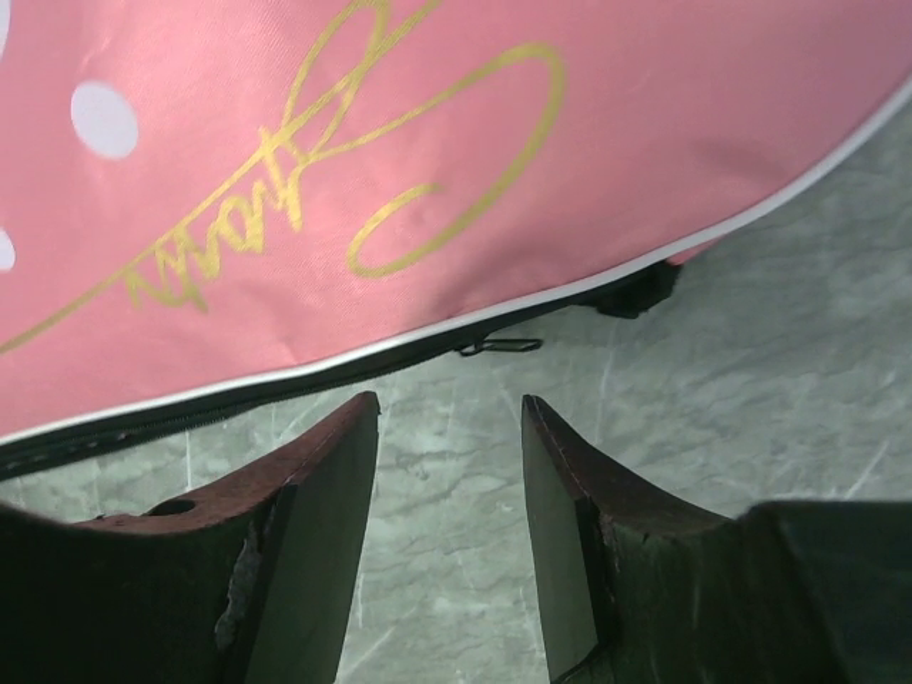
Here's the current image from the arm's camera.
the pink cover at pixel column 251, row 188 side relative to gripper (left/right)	left
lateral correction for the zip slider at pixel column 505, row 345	right by 0.02 m
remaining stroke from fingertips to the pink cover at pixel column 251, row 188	0.04 m
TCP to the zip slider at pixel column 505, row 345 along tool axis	0.03 m
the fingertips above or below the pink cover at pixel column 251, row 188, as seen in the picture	below
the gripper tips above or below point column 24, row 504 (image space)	above
